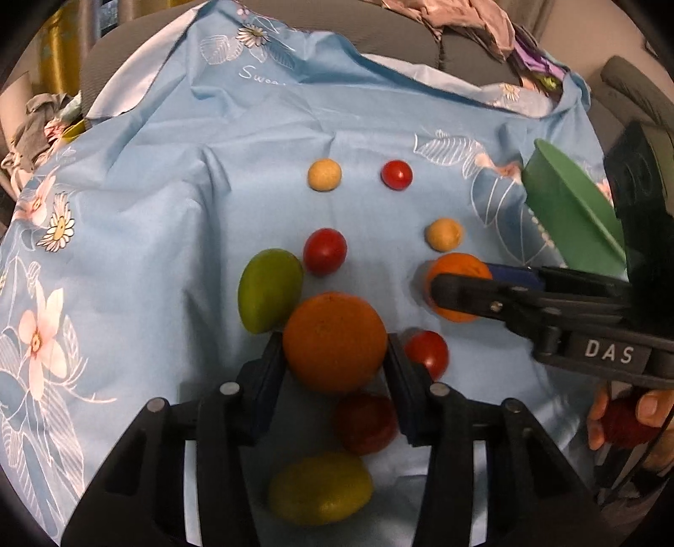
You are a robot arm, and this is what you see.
Q: Does a 1 cm opening suffice to grasp the dark red tomato at column 324, row 257 across its width? True or false?
A: false
Q: What's the distance to the dark red tomato at column 324, row 257 from the camera position? Answer in a sentence.
A: The distance between the lens and the dark red tomato at column 324, row 257 is 14.6 cm.
Q: Does a 1.8 cm opening suffice to grasp the yellow-green fruit at column 270, row 285 across its width? True or false?
A: false
Q: Report the point-to-point distance between the yellow-green fruit at column 270, row 285 and the blue floral cloth at column 129, row 244. Answer in a sentence.
A: The straight-line distance between the yellow-green fruit at column 270, row 285 and the blue floral cloth at column 129, row 244 is 11.5 cm.
Q: How far into the scene is the yellow-green fruit at column 270, row 285, counting from the camera? Answer in a sentence.
A: The distance between the lens and the yellow-green fruit at column 270, row 285 is 12.0 cm.
Q: Give me the depth of the blue floral cloth at column 129, row 244. Answer in a sentence.
A: Looking through the camera, the blue floral cloth at column 129, row 244 is about 13.4 cm away.
